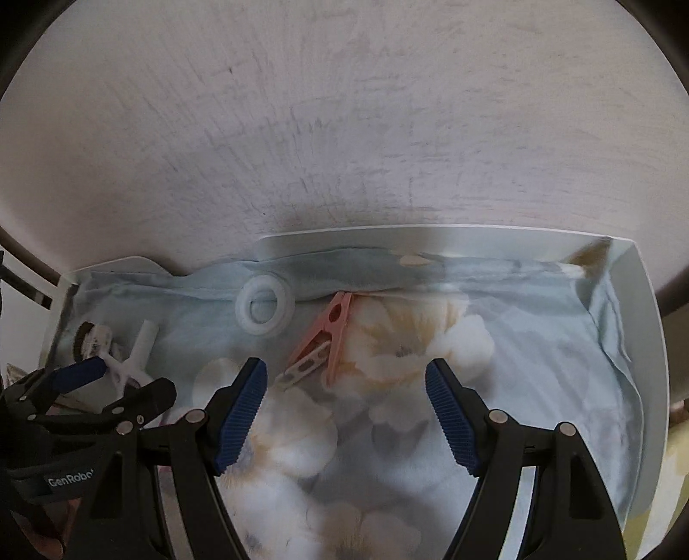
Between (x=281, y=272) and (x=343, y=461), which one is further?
(x=281, y=272)

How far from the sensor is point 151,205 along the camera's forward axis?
133 millimetres

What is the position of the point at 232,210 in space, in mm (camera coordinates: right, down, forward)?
(-66, -47, 143)

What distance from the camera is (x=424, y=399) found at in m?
0.123

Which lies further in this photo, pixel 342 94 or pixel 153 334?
pixel 153 334

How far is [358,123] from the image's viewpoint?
0.311ft

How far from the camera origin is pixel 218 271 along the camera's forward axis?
0.182 meters

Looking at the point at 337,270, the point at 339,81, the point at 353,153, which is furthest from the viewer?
the point at 337,270

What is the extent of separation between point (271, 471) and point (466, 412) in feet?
0.372

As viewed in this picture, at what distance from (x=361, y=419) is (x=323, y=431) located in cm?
2.1

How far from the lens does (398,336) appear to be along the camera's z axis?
140 mm

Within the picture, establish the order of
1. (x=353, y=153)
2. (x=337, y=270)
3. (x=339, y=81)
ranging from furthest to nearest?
(x=337, y=270)
(x=353, y=153)
(x=339, y=81)

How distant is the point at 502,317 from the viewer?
0.427 ft

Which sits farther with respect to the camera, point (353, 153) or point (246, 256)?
point (246, 256)

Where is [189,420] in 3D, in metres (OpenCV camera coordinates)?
(-0.048, 0.040, 0.065)

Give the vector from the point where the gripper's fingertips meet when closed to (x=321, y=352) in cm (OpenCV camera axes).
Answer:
(-1.3, -0.2, 1.2)

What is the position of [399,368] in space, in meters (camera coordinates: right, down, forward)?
(0.029, 0.041, 0.132)

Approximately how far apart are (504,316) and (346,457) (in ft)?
0.379

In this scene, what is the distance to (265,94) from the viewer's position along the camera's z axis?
0.264ft

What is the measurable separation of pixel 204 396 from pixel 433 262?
0.165m

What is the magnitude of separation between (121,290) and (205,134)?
21.8cm

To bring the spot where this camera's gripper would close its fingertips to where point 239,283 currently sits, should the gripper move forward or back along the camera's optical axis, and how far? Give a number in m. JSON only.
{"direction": "forward", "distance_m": 0.045}

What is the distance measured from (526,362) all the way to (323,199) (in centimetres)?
14.3

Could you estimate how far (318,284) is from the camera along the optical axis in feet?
0.523

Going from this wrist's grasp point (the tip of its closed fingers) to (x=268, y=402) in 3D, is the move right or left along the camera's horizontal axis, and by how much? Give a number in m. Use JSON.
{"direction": "left", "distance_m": 0.044}

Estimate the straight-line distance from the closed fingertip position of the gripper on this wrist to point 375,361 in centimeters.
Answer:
1.8

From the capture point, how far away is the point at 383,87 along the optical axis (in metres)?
0.078
